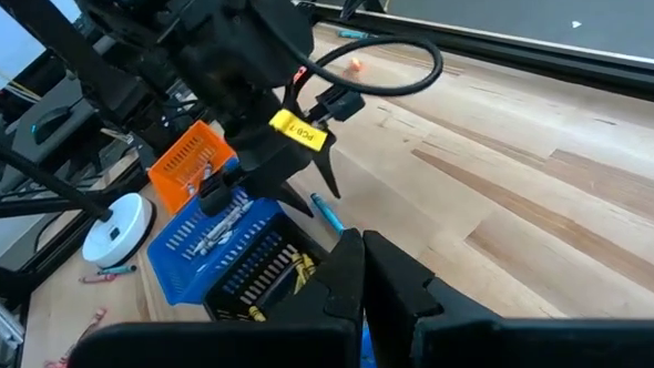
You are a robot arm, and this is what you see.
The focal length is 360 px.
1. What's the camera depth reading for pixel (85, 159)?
about 96.1 cm
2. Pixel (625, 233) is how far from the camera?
about 24.5 cm
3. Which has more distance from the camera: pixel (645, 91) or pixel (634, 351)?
pixel (645, 91)
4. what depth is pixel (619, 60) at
about 30.9 cm
